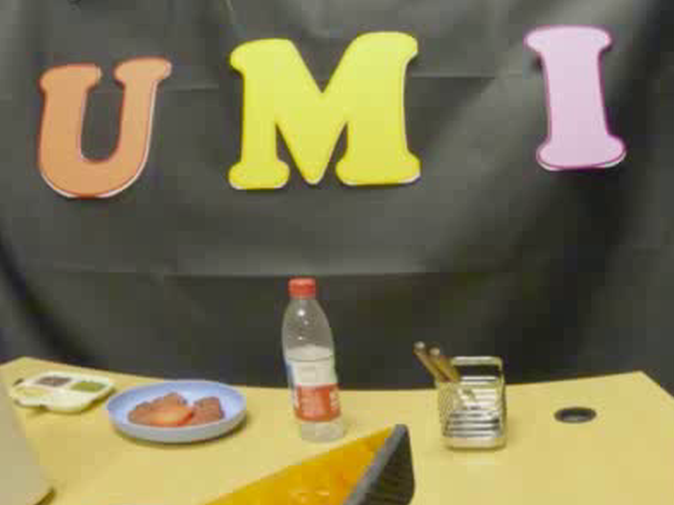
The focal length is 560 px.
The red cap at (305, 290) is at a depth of 67.8 cm.
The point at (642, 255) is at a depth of 88.4 cm.
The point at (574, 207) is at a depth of 91.5 cm.
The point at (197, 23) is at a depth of 102.2 cm.
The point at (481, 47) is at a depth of 93.4 cm.
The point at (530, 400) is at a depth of 74.5 cm.
